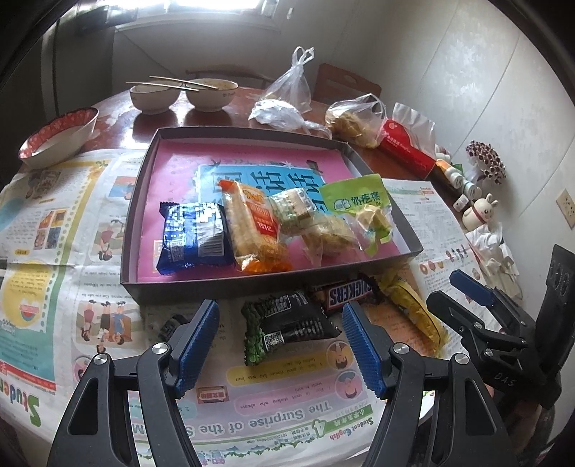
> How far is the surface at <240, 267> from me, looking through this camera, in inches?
I'd estimate 6.4in.
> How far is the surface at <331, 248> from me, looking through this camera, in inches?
I'd estimate 7.9in.
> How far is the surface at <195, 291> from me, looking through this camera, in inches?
I'd estimate 5.9in.
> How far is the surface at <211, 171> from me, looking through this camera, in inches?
I'd estimate 9.9in.
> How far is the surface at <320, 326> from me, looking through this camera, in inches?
I'd estimate 6.0in.
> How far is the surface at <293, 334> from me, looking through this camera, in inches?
I'd estimate 5.7in.
